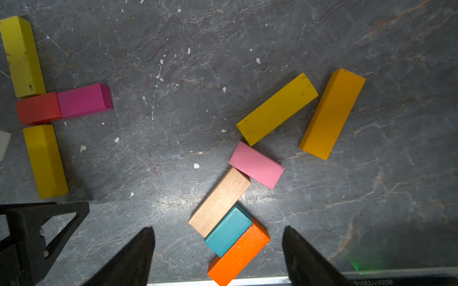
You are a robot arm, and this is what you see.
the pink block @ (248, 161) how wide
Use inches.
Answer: 1.1 in.
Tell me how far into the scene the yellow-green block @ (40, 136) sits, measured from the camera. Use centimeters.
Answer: 20.7 cm.
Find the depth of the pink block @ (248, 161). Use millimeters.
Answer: 191 mm.
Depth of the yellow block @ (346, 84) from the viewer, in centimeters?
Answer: 17.5 cm.
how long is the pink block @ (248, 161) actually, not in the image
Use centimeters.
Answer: 6.1 cm.
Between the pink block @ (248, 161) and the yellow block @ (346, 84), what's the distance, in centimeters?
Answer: 13.2 cm.
